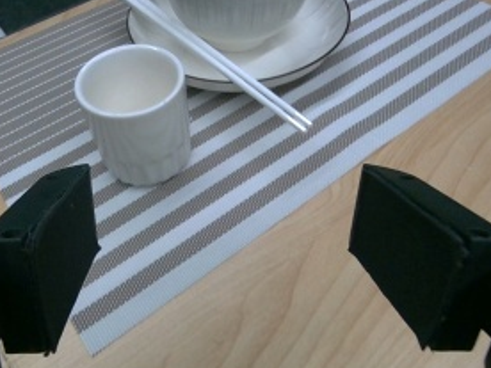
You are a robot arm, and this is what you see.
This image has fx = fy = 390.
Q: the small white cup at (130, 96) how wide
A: 2.2in
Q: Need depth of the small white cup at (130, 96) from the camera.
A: 10.1in
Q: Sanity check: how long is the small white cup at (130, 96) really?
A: 3.3in
